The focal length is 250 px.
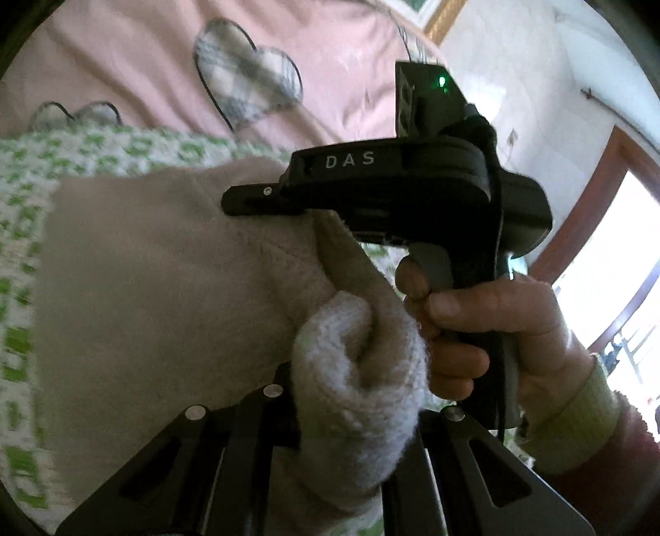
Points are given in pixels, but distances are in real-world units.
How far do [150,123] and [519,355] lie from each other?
489 millimetres

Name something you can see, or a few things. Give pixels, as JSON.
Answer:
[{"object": "small beige knit garment", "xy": [164, 288]}, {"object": "green-and-white checked cover", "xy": [62, 164]}, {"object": "pale green cuff", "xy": [578, 417]}]

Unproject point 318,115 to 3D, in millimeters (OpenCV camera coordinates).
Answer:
(-12, -284, 384)

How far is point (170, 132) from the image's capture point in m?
0.290

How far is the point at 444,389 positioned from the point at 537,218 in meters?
0.088

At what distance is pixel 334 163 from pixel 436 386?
0.363ft

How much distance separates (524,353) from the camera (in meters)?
0.089

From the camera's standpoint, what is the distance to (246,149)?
1.183 ft

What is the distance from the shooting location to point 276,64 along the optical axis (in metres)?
0.291

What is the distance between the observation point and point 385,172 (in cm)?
7.6

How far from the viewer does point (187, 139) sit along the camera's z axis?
30.3 cm

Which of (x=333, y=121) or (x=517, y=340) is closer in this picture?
(x=517, y=340)

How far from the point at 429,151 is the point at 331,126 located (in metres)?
0.417

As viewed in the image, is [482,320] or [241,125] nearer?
[482,320]

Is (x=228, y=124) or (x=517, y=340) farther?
(x=228, y=124)

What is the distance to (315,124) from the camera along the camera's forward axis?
394 millimetres

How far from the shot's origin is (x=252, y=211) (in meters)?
0.145

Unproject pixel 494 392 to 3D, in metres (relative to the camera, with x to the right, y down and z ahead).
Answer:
(0.082, 0.056, 0.093)
